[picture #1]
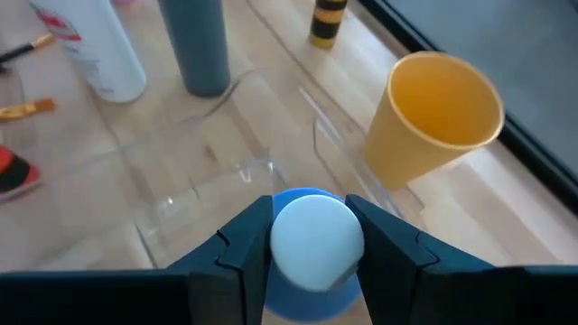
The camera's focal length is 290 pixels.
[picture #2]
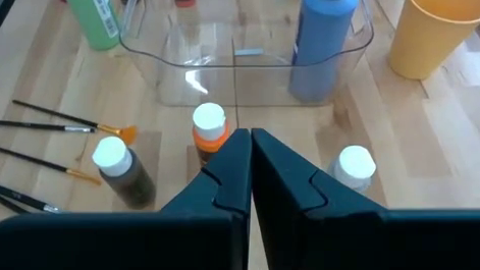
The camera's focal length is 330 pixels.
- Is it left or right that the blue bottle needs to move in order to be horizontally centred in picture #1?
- right
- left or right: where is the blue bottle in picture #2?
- right
